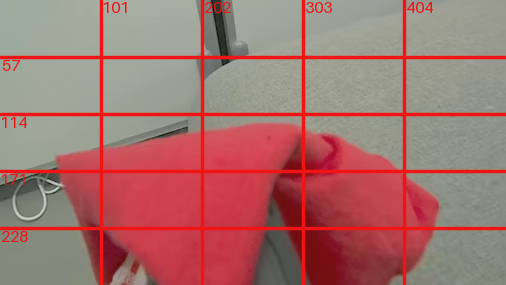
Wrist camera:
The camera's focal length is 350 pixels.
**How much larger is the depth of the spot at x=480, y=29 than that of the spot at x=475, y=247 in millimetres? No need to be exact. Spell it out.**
two hundred four millimetres

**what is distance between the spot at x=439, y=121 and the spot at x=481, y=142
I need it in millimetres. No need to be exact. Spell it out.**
thirty-seven millimetres

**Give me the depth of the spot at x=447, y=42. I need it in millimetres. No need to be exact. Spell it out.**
four hundred six millimetres

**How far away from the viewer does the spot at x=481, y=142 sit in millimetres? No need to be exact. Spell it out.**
two hundred seventy-eight millimetres

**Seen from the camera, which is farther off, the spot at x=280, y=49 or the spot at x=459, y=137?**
the spot at x=280, y=49

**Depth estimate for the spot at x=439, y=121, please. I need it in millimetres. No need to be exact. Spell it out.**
three hundred two millimetres

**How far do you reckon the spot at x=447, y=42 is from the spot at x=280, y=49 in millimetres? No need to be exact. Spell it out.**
two hundred millimetres

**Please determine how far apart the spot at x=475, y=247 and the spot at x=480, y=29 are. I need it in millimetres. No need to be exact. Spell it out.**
three hundred fourteen millimetres

